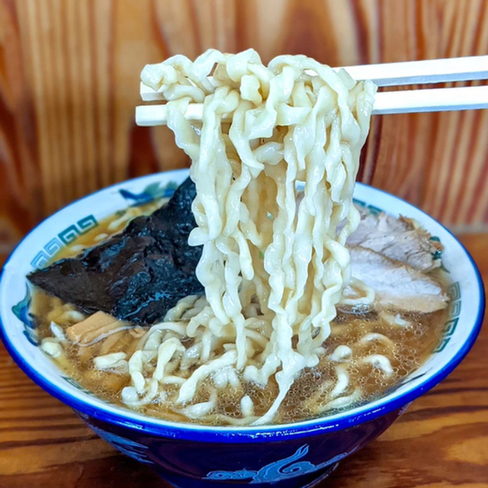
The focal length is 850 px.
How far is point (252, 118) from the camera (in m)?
0.291
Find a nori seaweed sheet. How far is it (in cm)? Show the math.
Position in the image: (133, 267)
Edges: (61, 299), (195, 224)
Size in the image = sqrt((195 - 61)**2 + (299 - 224)**2) = 154 px
Real size ~ 6.9 cm
Distance = focal length * real size / size in the image = 850 * 6.9 / 154 = 38.1 cm
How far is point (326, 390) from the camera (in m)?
0.332
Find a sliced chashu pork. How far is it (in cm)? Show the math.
Position in the image: (396, 282)
Edges: (351, 258), (444, 307)
Size in the image = sqrt((444 - 351)**2 + (307 - 258)**2) = 105 px
Real size ~ 4.8 cm
Distance = focal length * real size / size in the image = 850 * 4.8 / 105 = 38.9 cm
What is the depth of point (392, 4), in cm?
42.4
